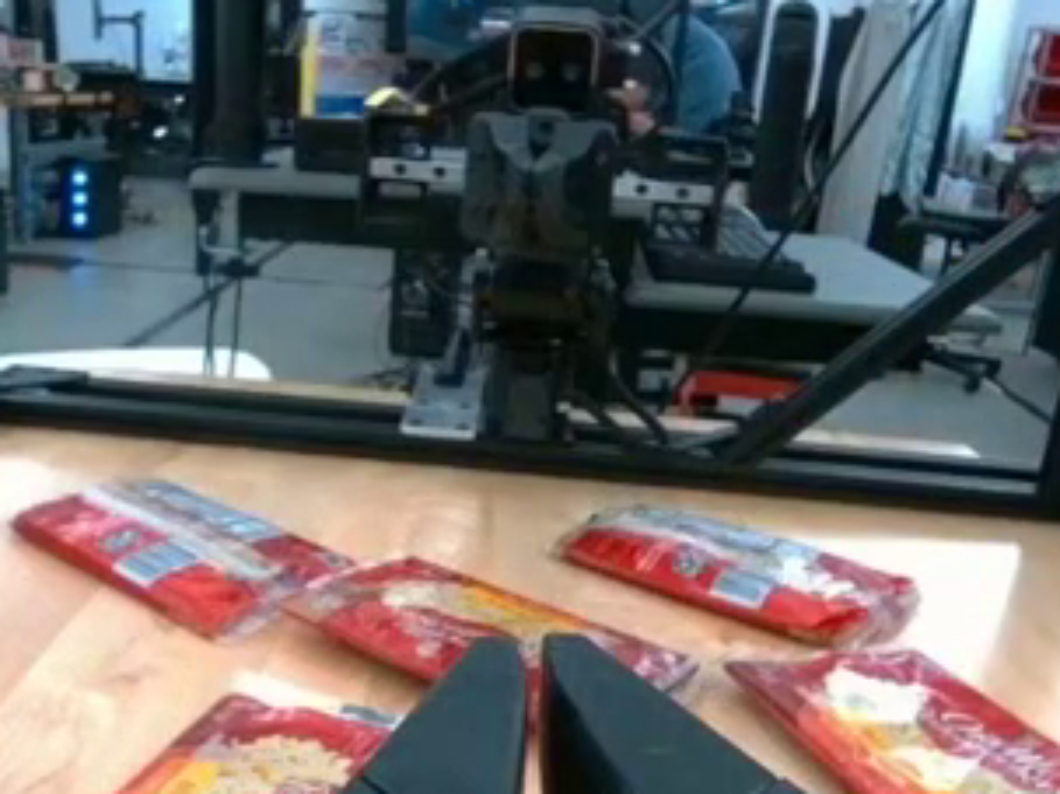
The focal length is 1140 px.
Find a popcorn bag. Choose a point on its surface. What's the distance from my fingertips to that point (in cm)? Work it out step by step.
Where the fingertips would meet: at (534, 706), depth ≈ 11.0 cm
Popcorn bag: at (704, 561), depth ≈ 58.4 cm
Forward = object depth - fingertip depth = 58.4 - 11.0 = 47.4 cm
Right of the fingertips ≈ 13.2 cm
Down from the fingertips ≈ 0.8 cm
Distance = √(forward² + right² + down²) = √(47.4² + 13.2² + 0.8²) = 49.2 cm
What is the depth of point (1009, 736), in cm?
44.9
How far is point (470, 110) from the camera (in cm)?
59.9
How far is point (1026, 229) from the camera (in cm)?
67.9
